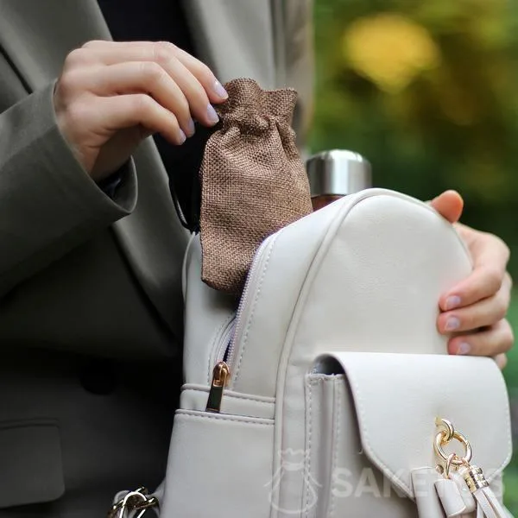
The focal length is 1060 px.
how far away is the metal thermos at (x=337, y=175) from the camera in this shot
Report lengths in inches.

Maybe 28.5 inches.

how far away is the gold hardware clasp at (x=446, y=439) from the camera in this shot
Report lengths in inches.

Maybe 24.0 inches.

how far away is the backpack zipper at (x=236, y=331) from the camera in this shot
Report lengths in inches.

Maybe 24.0 inches.

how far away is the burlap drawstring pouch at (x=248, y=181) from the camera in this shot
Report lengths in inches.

Maybe 25.2 inches.

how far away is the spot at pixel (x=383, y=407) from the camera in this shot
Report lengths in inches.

Maybe 23.2 inches.

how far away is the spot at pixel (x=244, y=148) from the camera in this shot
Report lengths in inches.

Maybe 26.0 inches.

